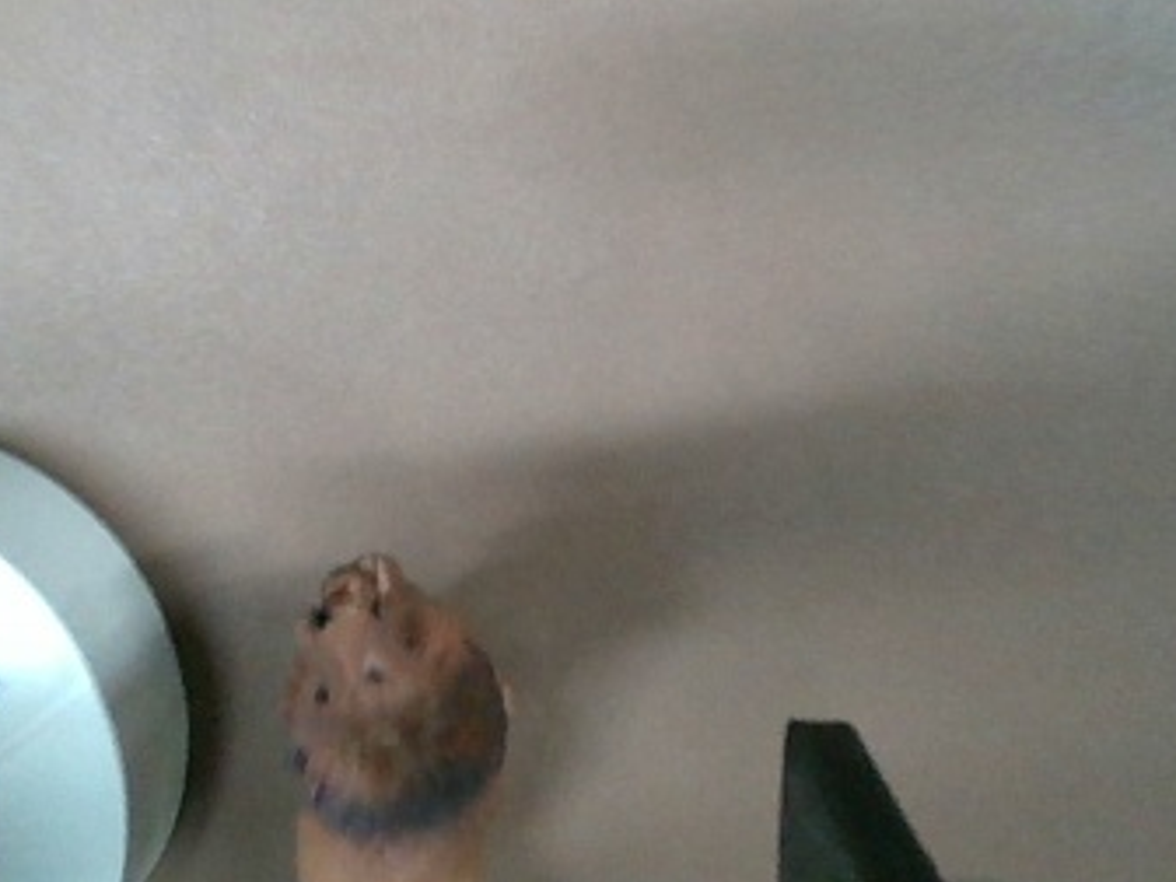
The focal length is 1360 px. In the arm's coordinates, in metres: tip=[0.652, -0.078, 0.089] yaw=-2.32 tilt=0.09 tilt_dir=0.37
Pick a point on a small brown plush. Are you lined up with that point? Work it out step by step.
Small brown plush: at (393, 705)
Going straight down, the gripper lands at: (408, 724)
Gap right in the picture ≈ -0.001 m
Gap up in the picture ≈ 0.003 m
Picture right, in the arm's axes = (cos(yaw), sin(yaw)) = (cos(-2.32), sin(-2.32)) = (-0.681, -0.732)
Picture up, in the arm's axes = (-sin(yaw), cos(yaw)) = (0.732, -0.681)
Move = gap right × picture right + gap up × picture up = -0.001 × (-0.681, -0.732) + 0.003 × (0.732, -0.681) = (0.003, -0.001) m
New position = tip + move = (0.652, -0.078) + (0.003, -0.001) = (0.655, -0.079) m
Length of the move = √(0.003² + (-0.001)²) = 0.003 m
Lined up (within 0.02 m)? 0.003 < 0.02, so yes
